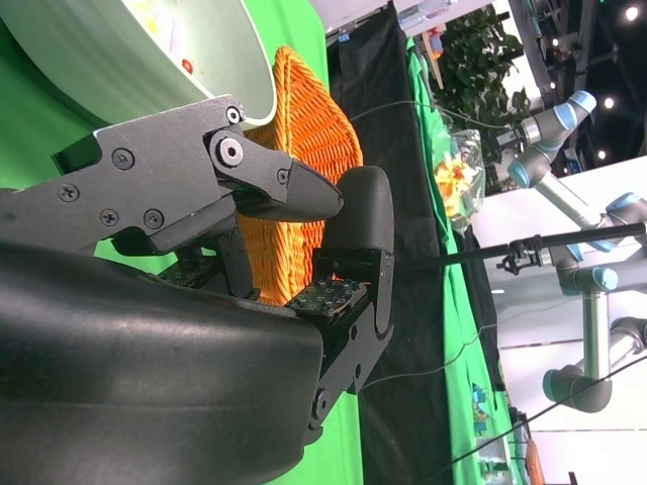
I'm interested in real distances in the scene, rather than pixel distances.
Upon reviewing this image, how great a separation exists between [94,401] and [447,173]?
1.040 m

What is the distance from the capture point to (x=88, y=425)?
6.1cm

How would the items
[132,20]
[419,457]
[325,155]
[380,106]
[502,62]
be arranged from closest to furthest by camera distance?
[132,20] < [325,155] < [419,457] < [380,106] < [502,62]

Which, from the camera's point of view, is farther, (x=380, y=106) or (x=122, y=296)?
(x=380, y=106)

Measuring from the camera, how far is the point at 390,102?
3.594 feet

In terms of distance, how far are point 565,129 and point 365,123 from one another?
589 mm

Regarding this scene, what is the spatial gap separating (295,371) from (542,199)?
206.0 cm

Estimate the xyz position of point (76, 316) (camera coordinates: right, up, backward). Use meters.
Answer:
(-0.040, -0.012, -0.061)

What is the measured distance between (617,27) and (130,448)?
22.870 ft

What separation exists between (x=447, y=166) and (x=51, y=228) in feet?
3.370

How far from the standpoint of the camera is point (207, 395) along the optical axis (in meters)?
0.077

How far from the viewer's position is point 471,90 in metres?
4.526

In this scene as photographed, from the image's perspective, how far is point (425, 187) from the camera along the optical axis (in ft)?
3.236

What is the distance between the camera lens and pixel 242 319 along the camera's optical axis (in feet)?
0.284

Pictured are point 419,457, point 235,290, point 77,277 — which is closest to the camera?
point 77,277

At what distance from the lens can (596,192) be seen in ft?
5.930

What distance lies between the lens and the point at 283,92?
0.365 meters

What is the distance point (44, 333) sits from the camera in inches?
2.28

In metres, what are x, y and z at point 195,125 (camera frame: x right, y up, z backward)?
(-0.035, 0.030, -0.102)

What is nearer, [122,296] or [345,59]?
[122,296]

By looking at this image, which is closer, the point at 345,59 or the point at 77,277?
the point at 77,277

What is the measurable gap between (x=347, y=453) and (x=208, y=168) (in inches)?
18.18

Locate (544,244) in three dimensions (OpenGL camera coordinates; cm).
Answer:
(44.8, -0.5, -80.9)
